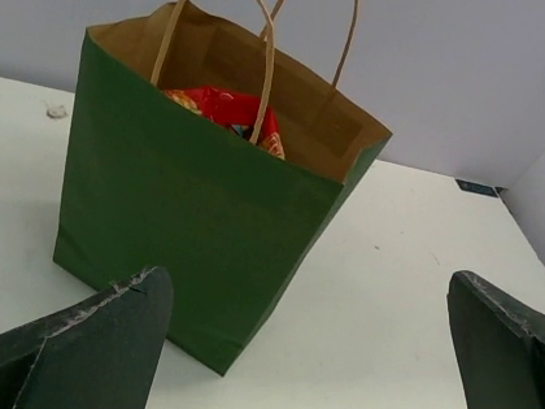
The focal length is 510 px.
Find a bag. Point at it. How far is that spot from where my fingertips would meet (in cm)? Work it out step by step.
Where the fingertips would meet: pixel (306, 280), depth ≈ 14.9 cm
Bag: pixel (166, 188), depth ≈ 38.3 cm
Ahead = object depth − fingertip depth = 38.3 − 14.9 = 23.4 cm
Right of the fingertips ≈ -11.4 cm
Down from the fingertips ≈ -4.2 cm
Distance = √(ahead² + right² + down²) = √(23.4² + (-11.4)² + (-4.2)²) = 26.4 cm
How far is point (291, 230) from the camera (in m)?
0.376
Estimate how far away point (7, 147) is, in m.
0.579
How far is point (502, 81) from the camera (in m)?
0.881
